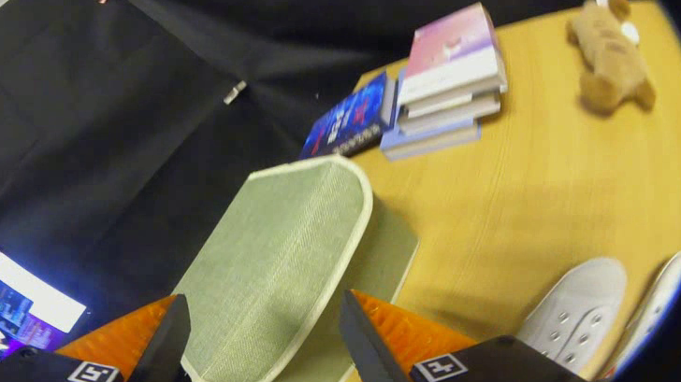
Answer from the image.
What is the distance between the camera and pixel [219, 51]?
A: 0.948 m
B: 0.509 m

A

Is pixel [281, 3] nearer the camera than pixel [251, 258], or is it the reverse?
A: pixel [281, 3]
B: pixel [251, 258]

B

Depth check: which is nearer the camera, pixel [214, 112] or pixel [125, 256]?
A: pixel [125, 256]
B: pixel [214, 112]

A

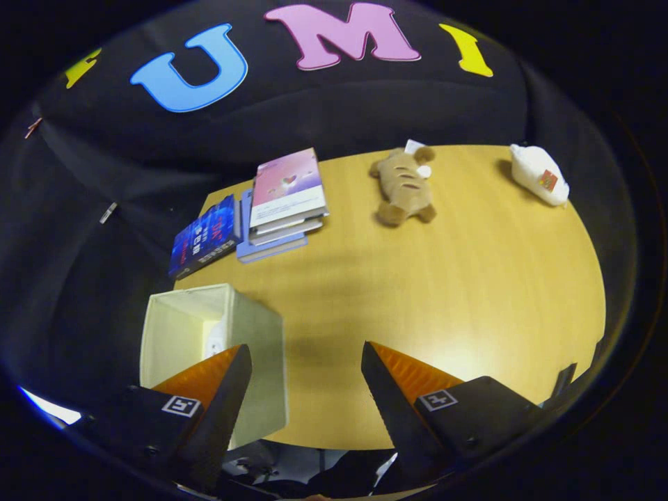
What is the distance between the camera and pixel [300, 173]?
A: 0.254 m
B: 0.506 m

B

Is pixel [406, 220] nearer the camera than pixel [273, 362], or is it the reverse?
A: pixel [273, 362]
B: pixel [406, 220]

A

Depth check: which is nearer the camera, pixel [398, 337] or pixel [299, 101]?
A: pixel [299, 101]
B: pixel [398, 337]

B

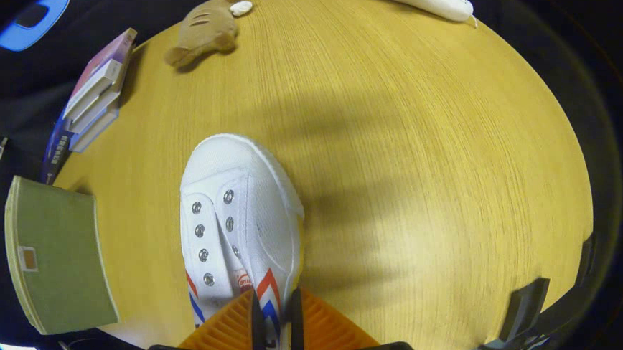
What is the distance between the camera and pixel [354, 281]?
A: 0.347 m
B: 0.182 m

B

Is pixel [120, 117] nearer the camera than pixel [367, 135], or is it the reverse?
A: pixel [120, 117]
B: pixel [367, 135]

B

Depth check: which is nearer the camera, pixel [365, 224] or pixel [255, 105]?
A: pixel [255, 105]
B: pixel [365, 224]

B

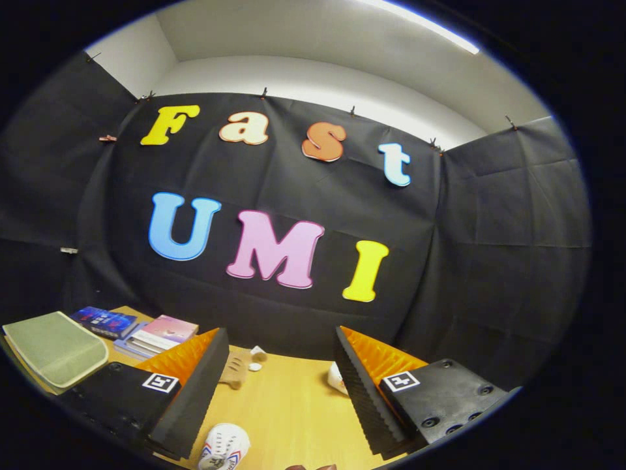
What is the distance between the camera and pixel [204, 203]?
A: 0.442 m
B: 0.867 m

B

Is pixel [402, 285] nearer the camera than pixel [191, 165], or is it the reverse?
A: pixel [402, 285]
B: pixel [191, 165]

B

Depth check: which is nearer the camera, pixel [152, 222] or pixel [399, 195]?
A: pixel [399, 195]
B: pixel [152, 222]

B

